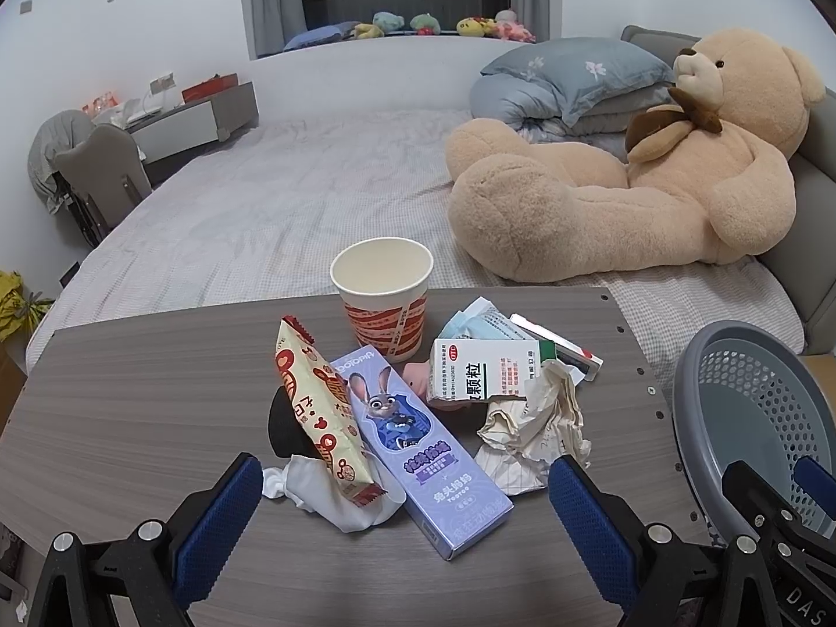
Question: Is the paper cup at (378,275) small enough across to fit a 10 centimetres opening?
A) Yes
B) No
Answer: A)

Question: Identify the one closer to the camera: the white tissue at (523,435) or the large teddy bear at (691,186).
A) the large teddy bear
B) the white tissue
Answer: B)

